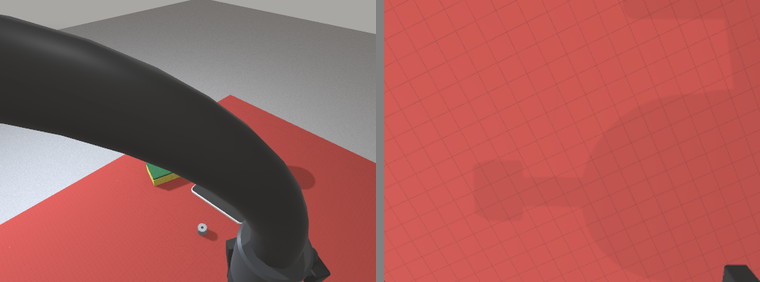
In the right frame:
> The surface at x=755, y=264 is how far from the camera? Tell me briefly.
The surface at x=755, y=264 sits 20cm from the camera.
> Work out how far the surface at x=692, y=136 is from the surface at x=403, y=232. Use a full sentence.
Measured point to point, the surface at x=692, y=136 and the surface at x=403, y=232 are 12cm apart.
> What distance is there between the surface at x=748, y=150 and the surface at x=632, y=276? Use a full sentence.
In the real scene, the surface at x=748, y=150 and the surface at x=632, y=276 are separated by 7cm, point to point.
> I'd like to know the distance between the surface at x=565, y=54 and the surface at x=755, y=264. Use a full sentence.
The vector from the surface at x=565, y=54 to the surface at x=755, y=264 has a length of 12cm.
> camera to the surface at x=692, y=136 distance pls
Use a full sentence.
The distance from the camera to the surface at x=692, y=136 comes out to 18cm.
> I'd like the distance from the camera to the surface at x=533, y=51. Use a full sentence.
Seen from the camera, the surface at x=533, y=51 lies at a depth of 17cm.
